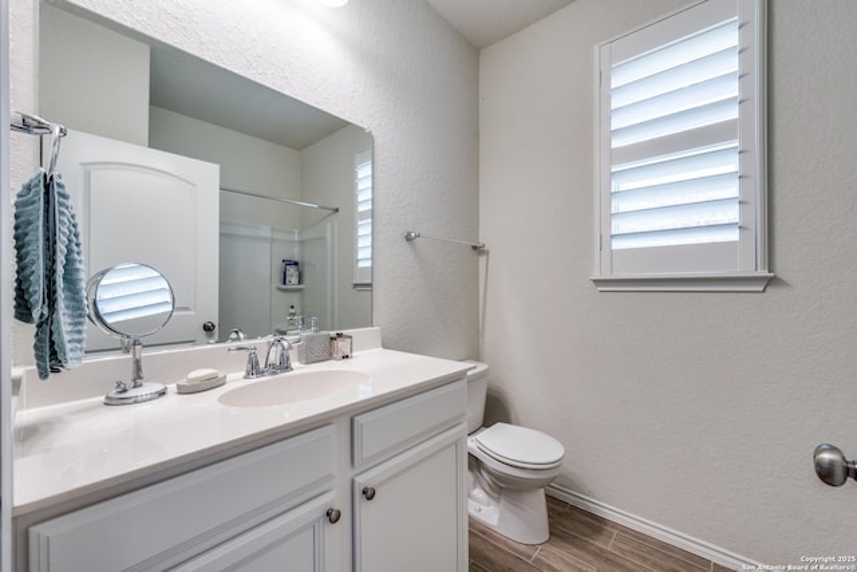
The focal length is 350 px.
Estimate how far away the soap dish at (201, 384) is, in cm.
91.2
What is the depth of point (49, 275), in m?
0.663
